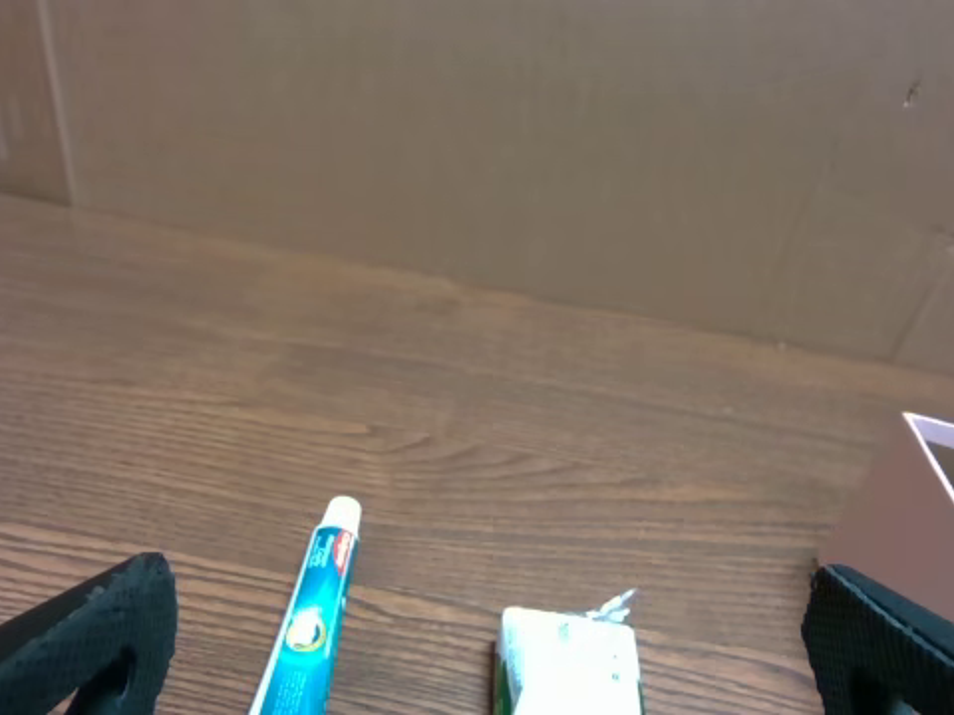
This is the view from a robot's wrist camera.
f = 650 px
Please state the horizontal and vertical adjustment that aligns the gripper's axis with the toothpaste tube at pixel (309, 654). left 7.0 cm and down 13.7 cm
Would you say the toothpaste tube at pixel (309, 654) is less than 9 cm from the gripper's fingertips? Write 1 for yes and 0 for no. 0
